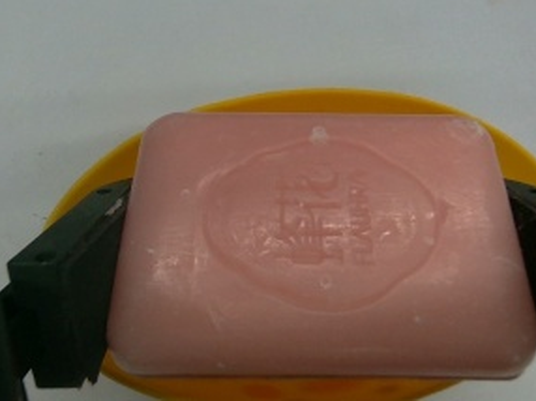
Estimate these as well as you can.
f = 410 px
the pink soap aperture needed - 48 millimetres.
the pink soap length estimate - 74 millimetres.
